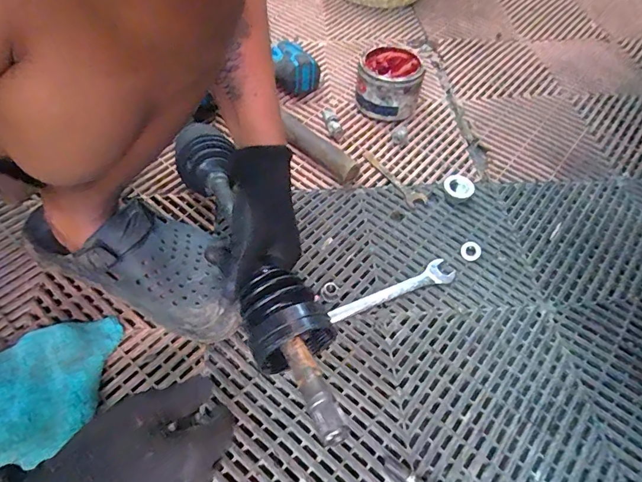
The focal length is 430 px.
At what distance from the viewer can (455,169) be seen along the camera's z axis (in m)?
0.66

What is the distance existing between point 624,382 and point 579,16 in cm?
81.8

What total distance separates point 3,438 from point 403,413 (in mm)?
380

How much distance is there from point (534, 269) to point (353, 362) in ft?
0.89

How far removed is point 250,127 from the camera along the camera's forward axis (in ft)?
1.26

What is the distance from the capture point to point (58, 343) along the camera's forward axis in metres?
0.44

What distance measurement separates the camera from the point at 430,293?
519mm

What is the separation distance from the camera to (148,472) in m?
0.26

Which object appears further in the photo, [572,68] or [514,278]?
[572,68]

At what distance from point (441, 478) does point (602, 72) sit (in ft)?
2.68

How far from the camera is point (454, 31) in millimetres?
879

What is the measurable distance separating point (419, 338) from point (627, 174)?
1.473 ft

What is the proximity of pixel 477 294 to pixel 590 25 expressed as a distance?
0.76 meters

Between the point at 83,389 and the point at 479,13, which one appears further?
the point at 479,13

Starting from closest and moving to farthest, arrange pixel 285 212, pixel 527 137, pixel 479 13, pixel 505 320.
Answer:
pixel 285 212, pixel 505 320, pixel 527 137, pixel 479 13

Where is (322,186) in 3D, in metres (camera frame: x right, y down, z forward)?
(0.002, -0.079, 0.618)

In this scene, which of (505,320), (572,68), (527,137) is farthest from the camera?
(572,68)

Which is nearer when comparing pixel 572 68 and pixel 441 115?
pixel 441 115

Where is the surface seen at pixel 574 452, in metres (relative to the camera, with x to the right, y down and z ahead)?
(0.252, 0.209, 0.425)

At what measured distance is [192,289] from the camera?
44.7cm

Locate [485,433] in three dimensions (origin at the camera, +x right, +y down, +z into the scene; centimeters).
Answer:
(16.5, 19.2, 43.0)

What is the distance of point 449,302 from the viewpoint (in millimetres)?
515

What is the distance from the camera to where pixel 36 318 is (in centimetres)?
48.4
